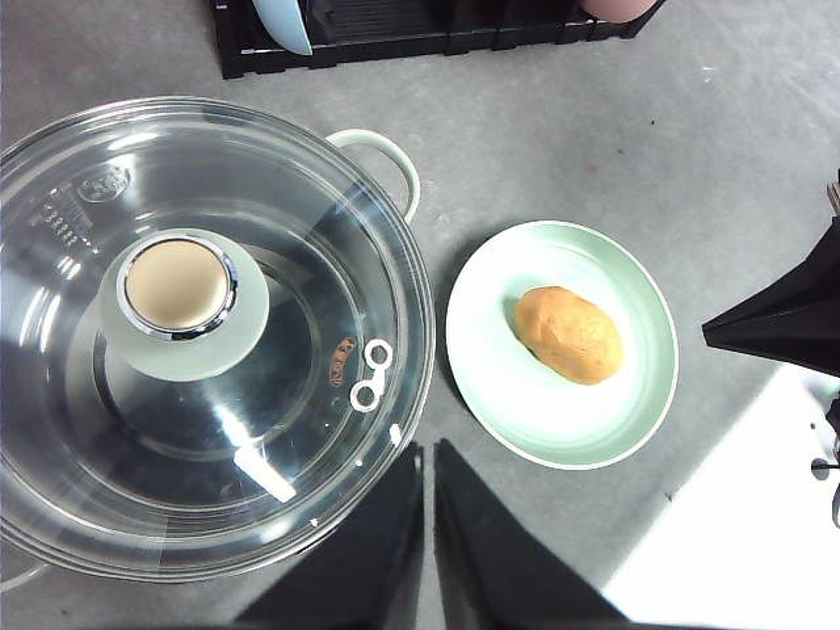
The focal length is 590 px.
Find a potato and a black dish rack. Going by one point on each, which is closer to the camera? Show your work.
Potato: at (561, 327), depth ≈ 44.8 cm
Black dish rack: at (348, 29), depth ≈ 51.0 cm
Compare the depths: 44.8 < 51.0
Answer: potato
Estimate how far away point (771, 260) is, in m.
0.590
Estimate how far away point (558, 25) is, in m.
0.563
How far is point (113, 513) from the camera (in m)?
0.294
